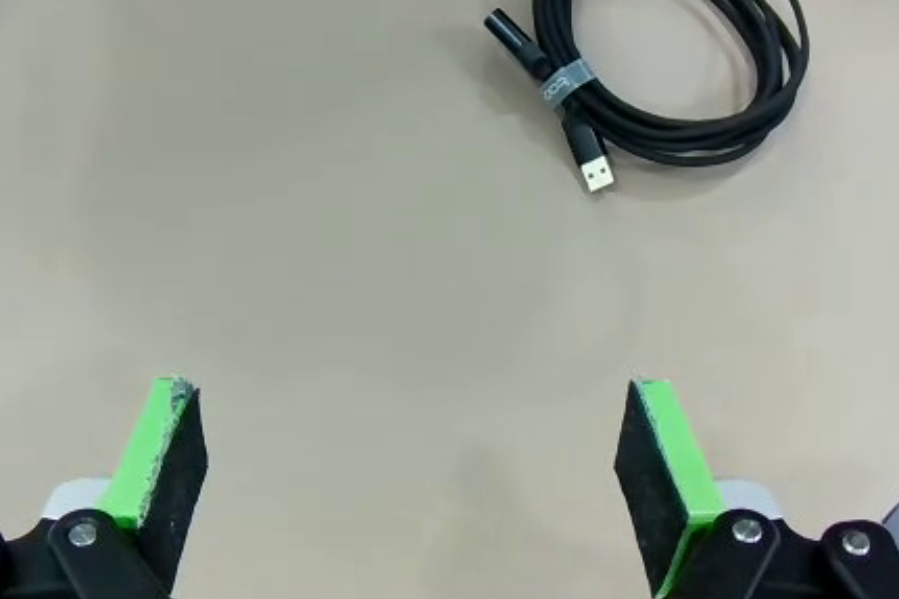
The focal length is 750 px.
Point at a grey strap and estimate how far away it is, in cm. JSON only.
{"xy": [576, 76], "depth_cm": 30.1}
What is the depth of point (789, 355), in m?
0.293
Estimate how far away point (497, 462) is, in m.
0.280
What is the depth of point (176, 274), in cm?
29.9
